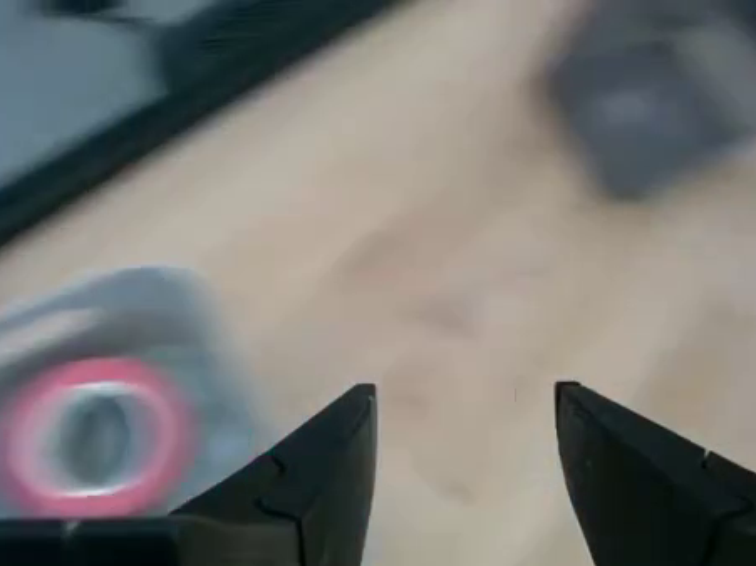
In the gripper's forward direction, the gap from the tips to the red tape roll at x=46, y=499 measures 5.9 centimeters.
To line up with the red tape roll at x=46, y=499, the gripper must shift left.
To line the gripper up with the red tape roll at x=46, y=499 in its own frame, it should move 14.1 centimeters left and 7.4 centimeters down.
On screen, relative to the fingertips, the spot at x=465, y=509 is lower.
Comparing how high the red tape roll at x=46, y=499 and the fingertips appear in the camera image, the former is lower.
